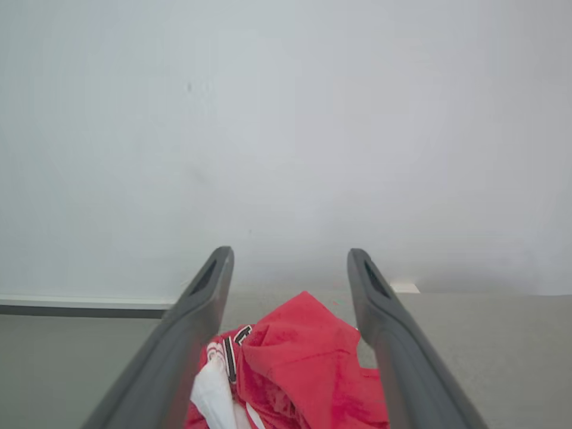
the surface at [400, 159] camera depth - 21.6 inches
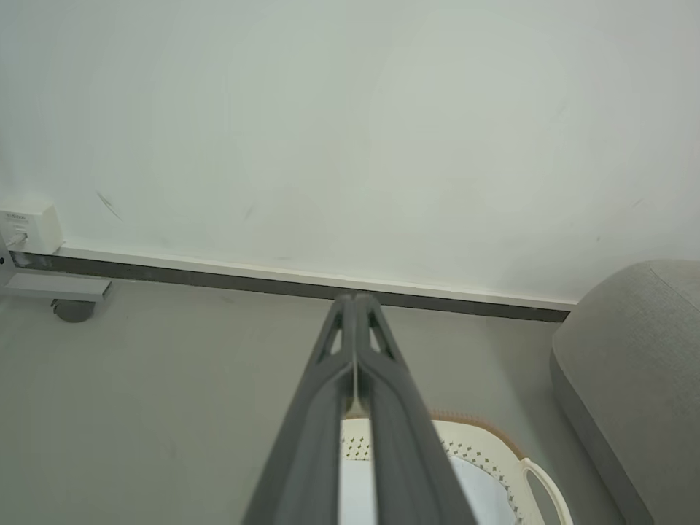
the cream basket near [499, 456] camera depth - 17.8 inches
